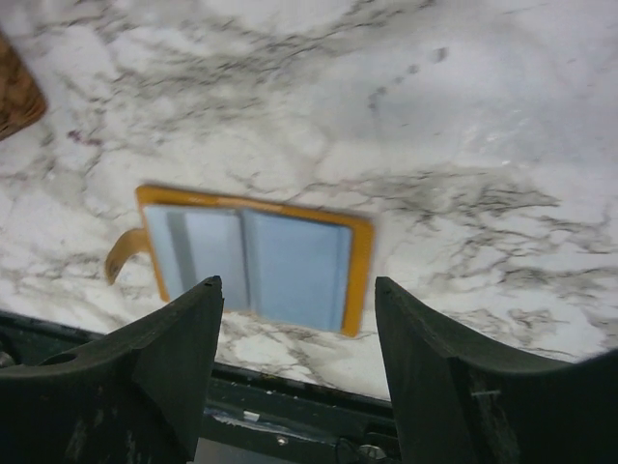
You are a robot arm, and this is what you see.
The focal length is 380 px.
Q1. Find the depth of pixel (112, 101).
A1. 22.5 centimeters

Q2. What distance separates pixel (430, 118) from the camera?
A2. 18.9 centimeters

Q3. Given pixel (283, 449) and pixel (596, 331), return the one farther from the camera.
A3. pixel (283, 449)

